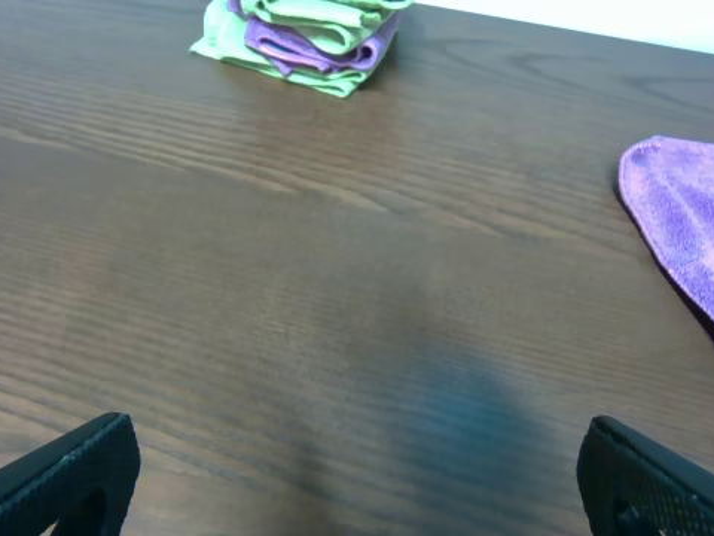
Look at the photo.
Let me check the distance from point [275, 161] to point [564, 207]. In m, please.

It's about 0.20 metres.

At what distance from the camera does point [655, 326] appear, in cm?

I'd say 27 centimetres.

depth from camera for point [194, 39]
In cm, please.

Somewhere near 44 centimetres.

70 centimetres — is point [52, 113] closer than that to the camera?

yes

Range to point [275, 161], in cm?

Point [275, 161] sits about 34 centimetres away.

